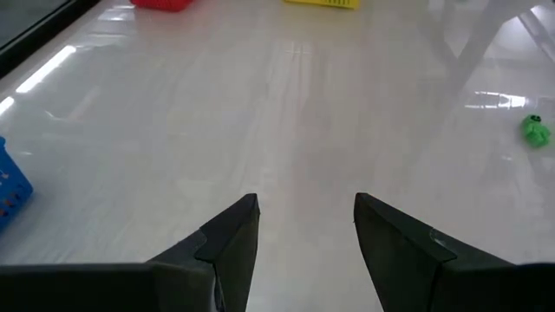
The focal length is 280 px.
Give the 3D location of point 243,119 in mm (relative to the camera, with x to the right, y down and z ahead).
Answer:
(-37, -40, 283)

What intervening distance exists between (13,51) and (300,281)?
1.443ft

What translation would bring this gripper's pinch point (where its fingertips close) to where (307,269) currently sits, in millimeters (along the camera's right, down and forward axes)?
(8, 55, 80)

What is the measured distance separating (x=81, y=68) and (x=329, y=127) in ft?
0.996

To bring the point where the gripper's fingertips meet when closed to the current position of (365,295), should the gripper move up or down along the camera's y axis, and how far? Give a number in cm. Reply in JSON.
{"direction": "down", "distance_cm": 6.8}

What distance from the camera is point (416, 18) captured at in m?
0.409

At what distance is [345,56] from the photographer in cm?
35.2

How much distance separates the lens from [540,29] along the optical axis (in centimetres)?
38.3

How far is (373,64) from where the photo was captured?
341 mm

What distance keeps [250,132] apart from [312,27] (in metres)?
0.219

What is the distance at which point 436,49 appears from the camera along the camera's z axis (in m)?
0.360

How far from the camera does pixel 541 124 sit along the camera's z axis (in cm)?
26.1

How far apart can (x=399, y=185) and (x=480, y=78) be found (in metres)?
0.198

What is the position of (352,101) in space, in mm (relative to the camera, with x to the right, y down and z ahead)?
(77, -61, 300)

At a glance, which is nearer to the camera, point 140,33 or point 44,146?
point 44,146

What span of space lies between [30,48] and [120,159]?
26.1 cm

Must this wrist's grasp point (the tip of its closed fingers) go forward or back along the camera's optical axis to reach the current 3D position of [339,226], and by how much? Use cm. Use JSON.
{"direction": "forward", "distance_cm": 10.1}

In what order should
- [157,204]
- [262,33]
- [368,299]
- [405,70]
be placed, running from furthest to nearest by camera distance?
[262,33], [405,70], [157,204], [368,299]

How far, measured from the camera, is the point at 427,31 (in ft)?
1.269

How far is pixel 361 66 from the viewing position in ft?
1.117

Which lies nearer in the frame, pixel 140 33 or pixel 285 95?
pixel 285 95

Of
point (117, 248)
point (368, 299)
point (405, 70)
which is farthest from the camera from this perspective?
point (405, 70)

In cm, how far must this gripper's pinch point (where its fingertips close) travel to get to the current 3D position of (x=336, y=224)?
11.2

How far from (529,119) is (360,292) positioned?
240 mm

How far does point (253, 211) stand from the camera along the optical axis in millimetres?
92

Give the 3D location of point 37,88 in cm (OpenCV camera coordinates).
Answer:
(-27.1, -7.8, 31.1)
